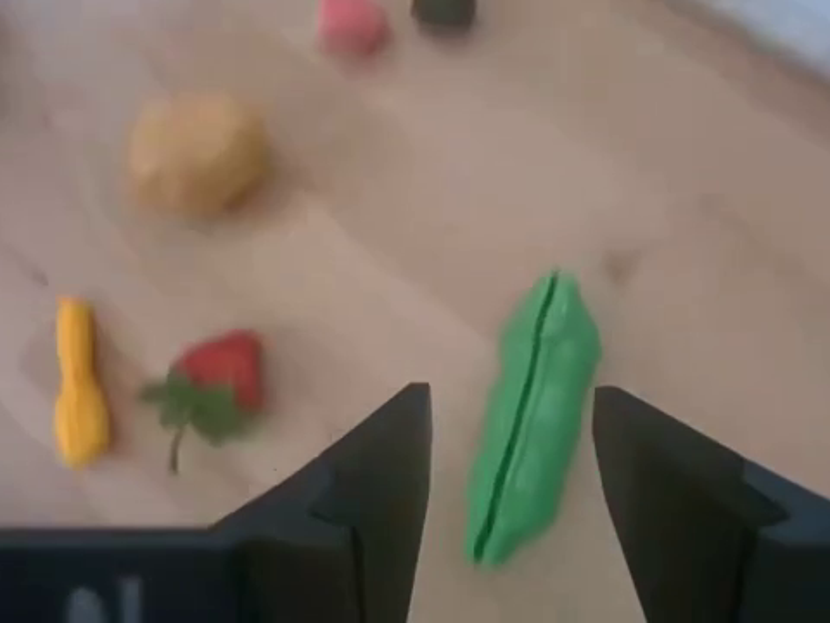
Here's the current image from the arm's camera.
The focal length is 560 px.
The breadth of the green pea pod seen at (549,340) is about 31 mm.
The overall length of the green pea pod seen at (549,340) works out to 95 mm.
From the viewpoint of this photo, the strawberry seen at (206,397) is 201 mm away.
